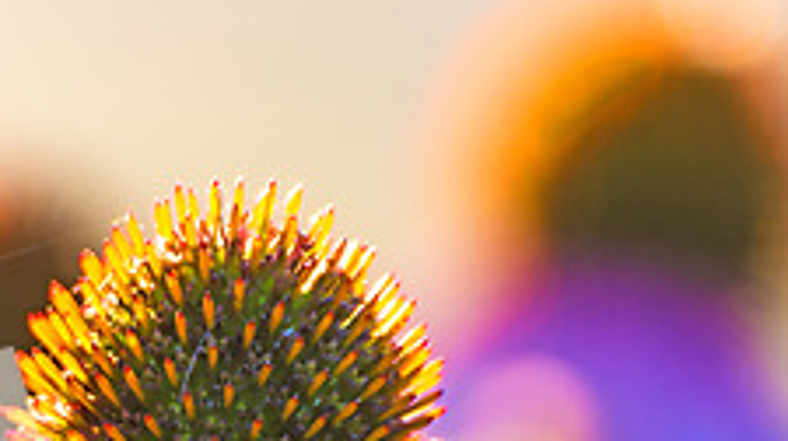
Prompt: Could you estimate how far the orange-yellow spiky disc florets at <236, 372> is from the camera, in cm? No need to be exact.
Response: 26 cm

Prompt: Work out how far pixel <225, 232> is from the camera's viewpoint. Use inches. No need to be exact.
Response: 11 in

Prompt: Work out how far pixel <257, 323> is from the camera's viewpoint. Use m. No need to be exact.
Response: 0.26 m

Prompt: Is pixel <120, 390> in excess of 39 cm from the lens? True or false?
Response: false

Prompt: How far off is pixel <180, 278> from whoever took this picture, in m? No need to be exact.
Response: 0.27 m

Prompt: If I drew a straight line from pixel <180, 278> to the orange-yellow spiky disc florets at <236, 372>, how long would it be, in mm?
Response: 12 mm

